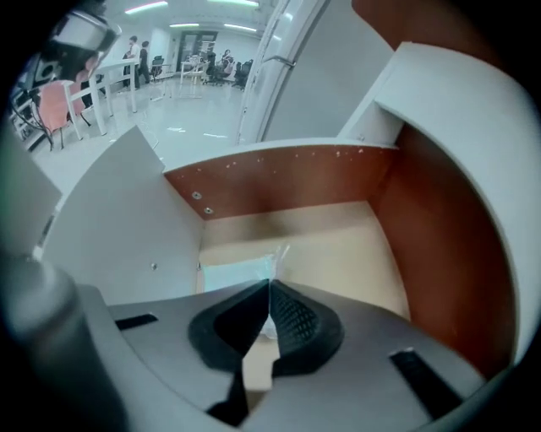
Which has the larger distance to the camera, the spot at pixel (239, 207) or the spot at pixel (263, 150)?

The spot at pixel (239, 207).

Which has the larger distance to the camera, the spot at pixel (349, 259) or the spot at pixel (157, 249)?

The spot at pixel (349, 259).

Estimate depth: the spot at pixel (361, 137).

0.108 m.

